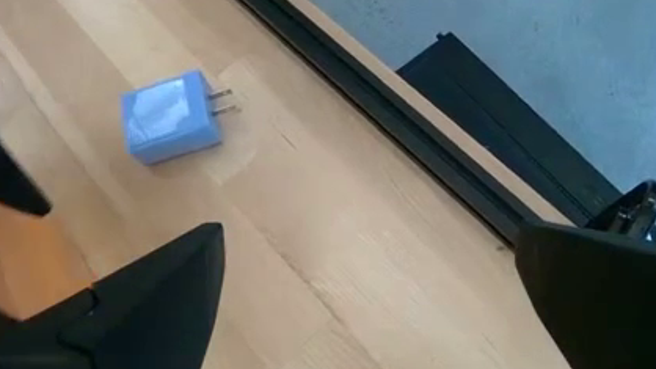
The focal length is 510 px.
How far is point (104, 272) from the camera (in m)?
0.320
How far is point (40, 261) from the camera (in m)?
0.327
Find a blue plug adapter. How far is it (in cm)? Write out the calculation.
Location: (167, 121)
Endpoints: (166, 79), (188, 153)
Size in the image = √((188 - 166)² + (153 - 79)²) = 77 px
Physical size ≈ 5.0 cm
Depth = focal length × physical size / size in the image = 510 × 5.0 / 77 = 33.1 cm
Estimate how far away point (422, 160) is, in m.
0.309
